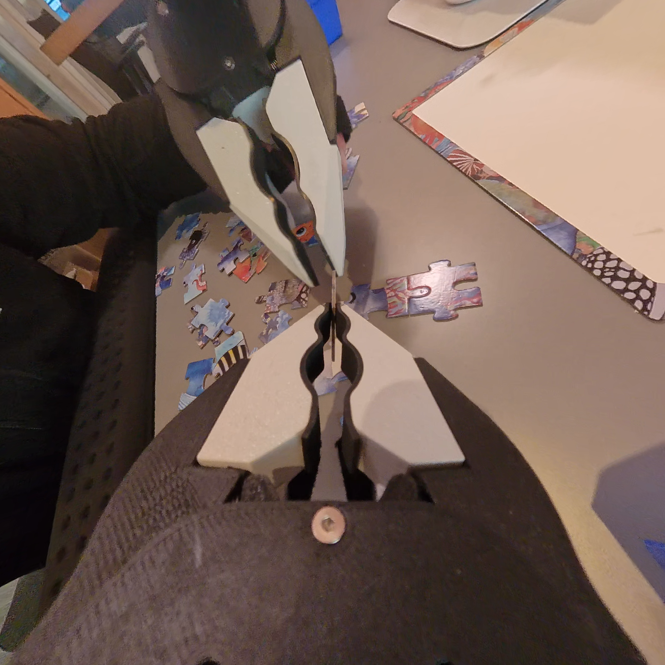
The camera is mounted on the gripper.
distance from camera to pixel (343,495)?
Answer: Estimated at 17 centimeters.
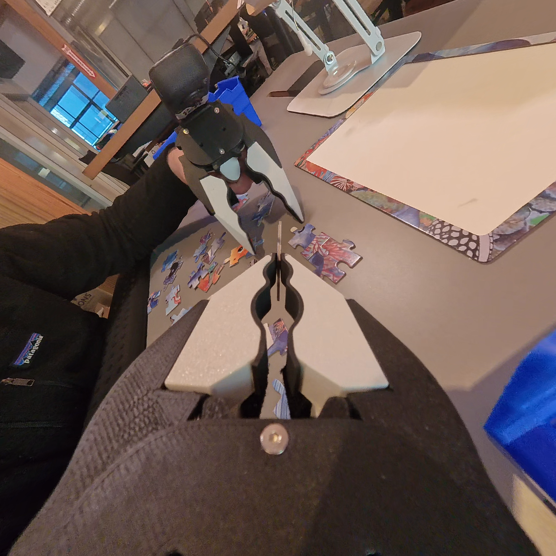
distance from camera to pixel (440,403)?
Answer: Estimated at 6 centimeters.
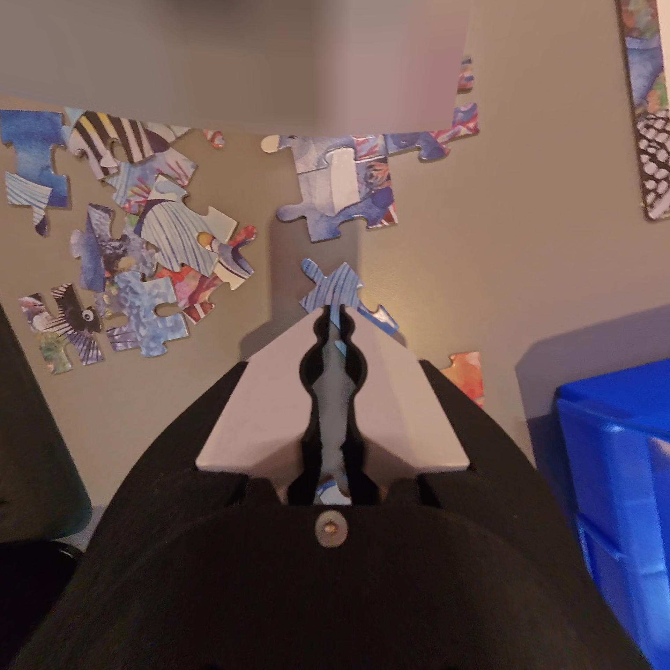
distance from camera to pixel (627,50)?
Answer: Estimated at 13 centimeters.
